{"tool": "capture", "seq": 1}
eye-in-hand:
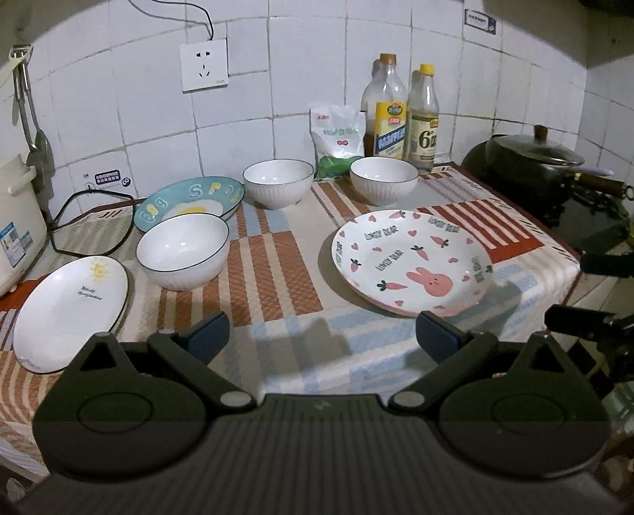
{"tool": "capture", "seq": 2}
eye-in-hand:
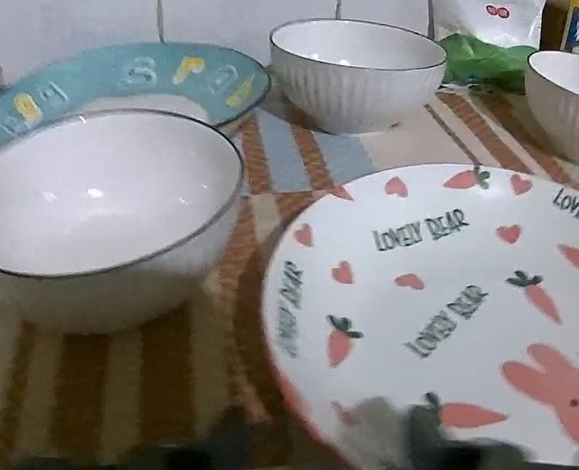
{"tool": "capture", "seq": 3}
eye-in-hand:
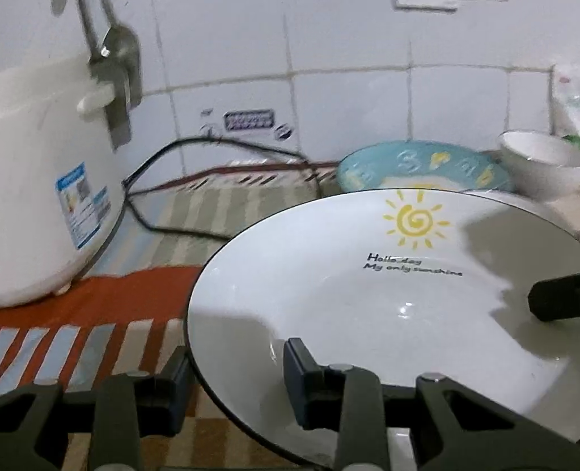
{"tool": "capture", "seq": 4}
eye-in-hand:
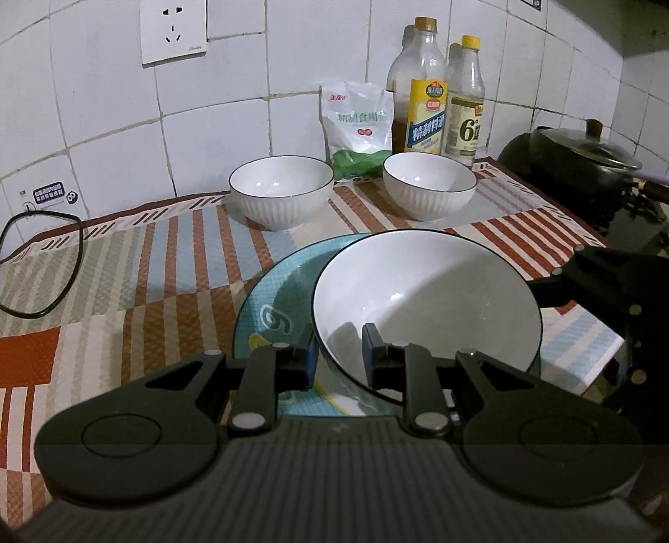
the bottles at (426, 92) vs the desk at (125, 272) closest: desk
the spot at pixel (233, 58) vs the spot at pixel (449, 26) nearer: spot at pixel (233, 58)
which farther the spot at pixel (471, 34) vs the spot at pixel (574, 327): spot at pixel (471, 34)
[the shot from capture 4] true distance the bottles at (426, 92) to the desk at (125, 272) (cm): 45.5
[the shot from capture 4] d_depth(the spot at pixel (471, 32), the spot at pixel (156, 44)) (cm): 14.1
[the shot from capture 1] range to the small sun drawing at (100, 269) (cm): 33.1
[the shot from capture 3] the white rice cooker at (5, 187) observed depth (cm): 26.8
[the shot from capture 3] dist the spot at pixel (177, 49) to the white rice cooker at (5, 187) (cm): 28.5
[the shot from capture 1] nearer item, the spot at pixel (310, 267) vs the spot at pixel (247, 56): spot at pixel (310, 267)
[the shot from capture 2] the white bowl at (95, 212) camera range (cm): 24.4
